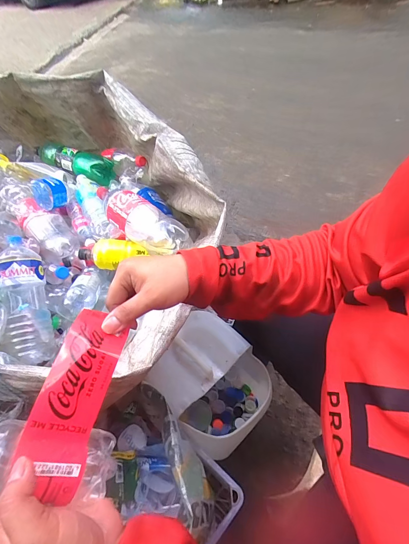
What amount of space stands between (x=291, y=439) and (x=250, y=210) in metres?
1.07

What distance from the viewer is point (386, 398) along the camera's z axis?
0.731ft

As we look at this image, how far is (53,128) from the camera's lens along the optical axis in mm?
964

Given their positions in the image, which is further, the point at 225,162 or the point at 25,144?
the point at 225,162

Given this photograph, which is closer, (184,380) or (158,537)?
(158,537)

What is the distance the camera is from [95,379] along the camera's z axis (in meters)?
0.24

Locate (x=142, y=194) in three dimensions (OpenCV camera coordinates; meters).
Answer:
(-0.166, -0.209, 0.784)

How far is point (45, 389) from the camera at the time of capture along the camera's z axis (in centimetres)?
22.6

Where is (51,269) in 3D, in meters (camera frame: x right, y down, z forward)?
(-0.387, -0.006, 0.740)

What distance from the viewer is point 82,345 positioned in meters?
0.25

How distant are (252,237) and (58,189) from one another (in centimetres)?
91.3

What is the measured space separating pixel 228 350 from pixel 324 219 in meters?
1.04

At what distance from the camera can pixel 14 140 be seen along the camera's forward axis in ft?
3.15

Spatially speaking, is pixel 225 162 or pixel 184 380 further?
pixel 225 162

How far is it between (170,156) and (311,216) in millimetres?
996

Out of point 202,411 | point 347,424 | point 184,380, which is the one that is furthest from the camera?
point 202,411

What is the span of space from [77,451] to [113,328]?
0.10 m

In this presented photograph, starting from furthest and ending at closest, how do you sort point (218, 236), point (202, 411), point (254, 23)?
point (254, 23)
point (202, 411)
point (218, 236)

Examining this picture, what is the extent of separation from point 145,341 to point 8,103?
0.83 metres

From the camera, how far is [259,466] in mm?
830

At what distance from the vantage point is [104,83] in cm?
76.9

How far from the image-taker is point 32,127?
938mm

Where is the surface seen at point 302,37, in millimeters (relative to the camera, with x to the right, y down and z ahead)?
(656, -1578, 1957)
